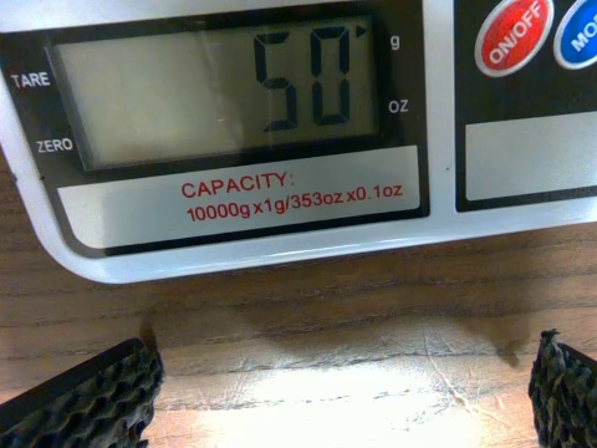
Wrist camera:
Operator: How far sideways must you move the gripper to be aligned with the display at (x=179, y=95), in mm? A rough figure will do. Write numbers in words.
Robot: Left twenty-seven millimetres.
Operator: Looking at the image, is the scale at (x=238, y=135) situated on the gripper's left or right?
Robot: Left.
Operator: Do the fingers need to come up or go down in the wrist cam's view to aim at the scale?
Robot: Up.
